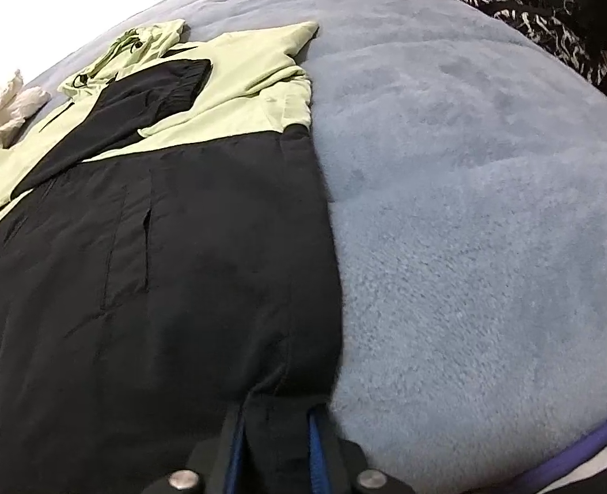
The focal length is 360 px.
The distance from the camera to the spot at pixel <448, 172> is 0.164 meters.
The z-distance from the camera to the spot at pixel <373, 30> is 0.356 meters.
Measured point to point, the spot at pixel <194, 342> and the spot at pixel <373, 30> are 0.396 meters apart.
